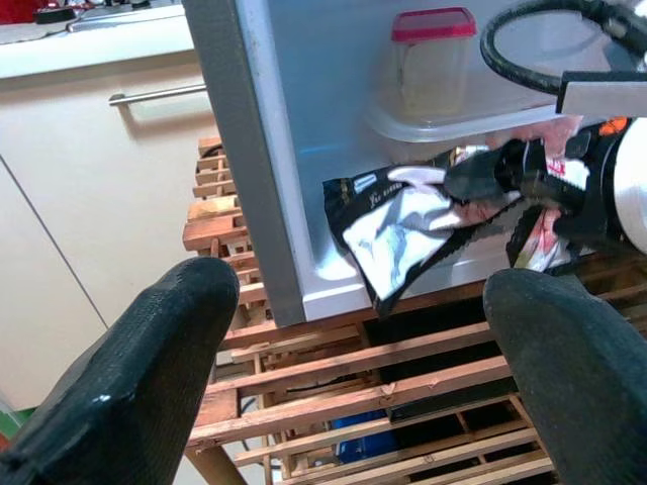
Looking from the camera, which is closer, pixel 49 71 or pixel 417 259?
pixel 417 259

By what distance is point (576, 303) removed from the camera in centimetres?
7.3

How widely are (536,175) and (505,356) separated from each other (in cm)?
12.4

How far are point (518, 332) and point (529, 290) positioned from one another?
0.033 feet

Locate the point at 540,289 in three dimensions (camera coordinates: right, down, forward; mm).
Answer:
(44, 9, 82)

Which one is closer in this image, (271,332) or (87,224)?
(271,332)

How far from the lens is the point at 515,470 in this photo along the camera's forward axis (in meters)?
0.383

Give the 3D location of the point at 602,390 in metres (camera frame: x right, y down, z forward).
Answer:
(0.043, 0.023, 0.063)

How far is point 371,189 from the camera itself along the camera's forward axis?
0.274m

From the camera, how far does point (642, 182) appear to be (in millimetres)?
171

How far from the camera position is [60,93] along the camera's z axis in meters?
0.579

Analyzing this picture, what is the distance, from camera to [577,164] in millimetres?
197

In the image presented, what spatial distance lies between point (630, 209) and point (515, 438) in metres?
0.295

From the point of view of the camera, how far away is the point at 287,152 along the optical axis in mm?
226

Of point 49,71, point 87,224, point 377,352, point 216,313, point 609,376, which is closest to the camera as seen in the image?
point 609,376

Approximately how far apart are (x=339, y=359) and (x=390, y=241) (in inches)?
3.53

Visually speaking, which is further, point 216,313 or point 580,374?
point 216,313

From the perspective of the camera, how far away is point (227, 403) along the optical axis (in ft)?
0.831

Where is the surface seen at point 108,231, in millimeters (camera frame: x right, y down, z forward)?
(-380, -20, 714)

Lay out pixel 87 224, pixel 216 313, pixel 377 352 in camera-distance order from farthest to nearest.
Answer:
pixel 87 224, pixel 377 352, pixel 216 313

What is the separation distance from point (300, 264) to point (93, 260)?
2.053 feet

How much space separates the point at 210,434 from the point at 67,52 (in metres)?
0.560

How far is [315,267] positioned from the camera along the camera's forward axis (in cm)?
27.9
